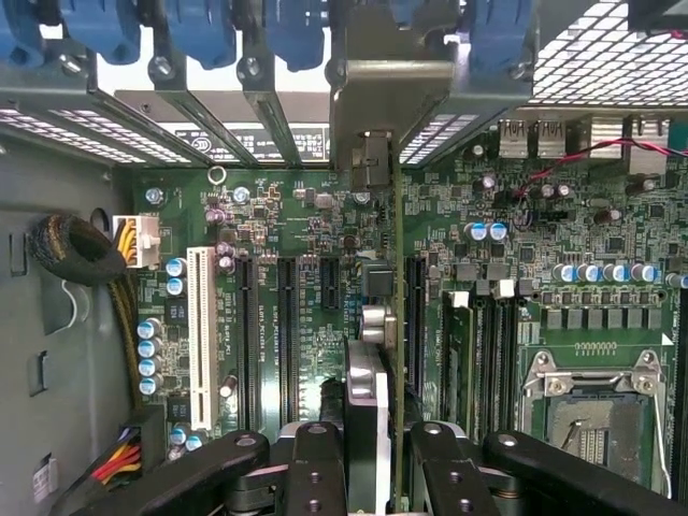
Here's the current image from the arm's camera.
- i need the depth for the CPU socket at (x=591, y=415)
Use cm. Roughly is fine. Reply in plain English.
- From where the picture was taken, the CPU socket at (x=591, y=415) is about 22 centimeters away.
- what is distance of the surface at (x=157, y=147) to the camera
Use cm. Roughly is fine. Reply in plain English.
- The range from the camera to the surface at (x=157, y=147) is 16 centimeters.
- Guess how far the blue slot latches at (x=204, y=28) is from the lens. Use cm. Roughly is fine. Reply in plain English.
- Relative to the camera, the blue slot latches at (x=204, y=28) sits at a depth of 8 centimeters.
- Of the surface at (x=369, y=414) and the surface at (x=285, y=187), which lies nearer to the camera? Reply in plain English.
- When the surface at (x=369, y=414) and the surface at (x=285, y=187) are compared by distance to the camera, the closer is the surface at (x=369, y=414).
- How far away from the viewer does the surface at (x=659, y=311) sit? Use cm. Roughly is fine. Reply in plain English.
- In this image, the depth of the surface at (x=659, y=311) is roughly 21 centimeters.
- Check: the surface at (x=419, y=300) nearer than 46 centimeters to camera?
- Yes
